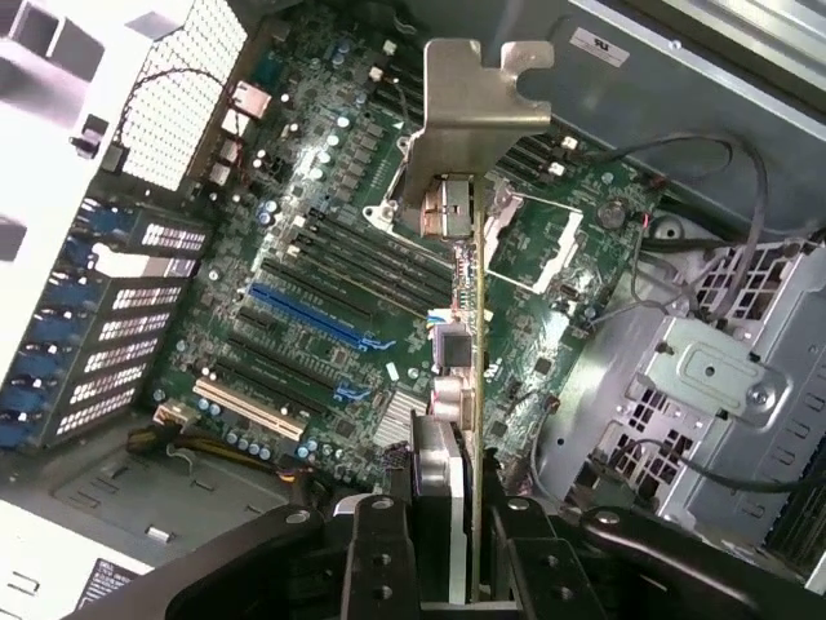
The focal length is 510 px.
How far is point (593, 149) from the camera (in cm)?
37.3
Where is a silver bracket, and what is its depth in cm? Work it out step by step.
Position in the image: (478, 115)
Endpoints: (425, 122), (548, 127)
Size in the image = sqrt((548 - 425)^2 + (127 - 122)^2) = 123 px
True size ≈ 2.4 cm
Distance = focal length * true size / size in the image = 510 * 2.4 / 123 = 10.0 cm
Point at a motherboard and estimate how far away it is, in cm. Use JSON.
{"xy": [297, 355], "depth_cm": 38.1}
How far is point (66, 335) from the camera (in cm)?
26.3
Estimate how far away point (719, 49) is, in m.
0.227
